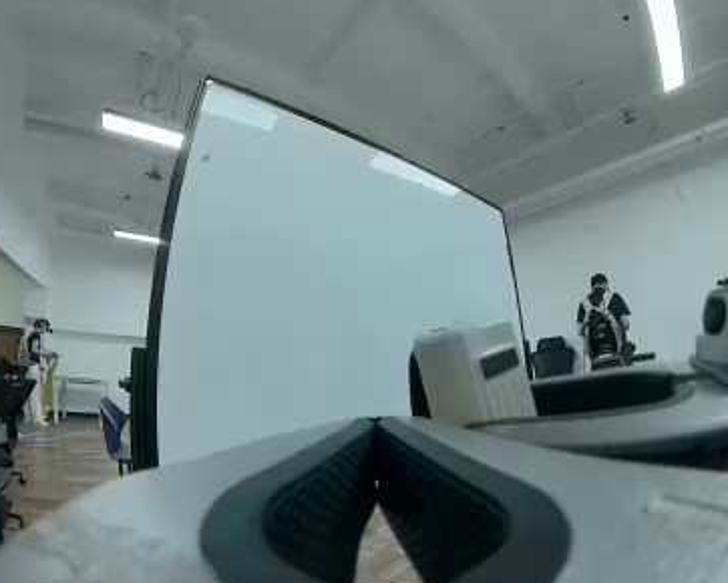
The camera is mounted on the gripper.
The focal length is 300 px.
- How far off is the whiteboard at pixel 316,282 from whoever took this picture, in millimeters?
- The depth is 682 millimeters.
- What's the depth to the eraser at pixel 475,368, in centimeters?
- Around 12.4 centimeters.
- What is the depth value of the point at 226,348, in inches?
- About 21.3 inches.
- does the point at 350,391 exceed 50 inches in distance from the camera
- no
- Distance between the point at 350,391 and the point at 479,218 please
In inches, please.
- Roughly 33.6 inches.
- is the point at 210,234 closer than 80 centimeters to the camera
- yes
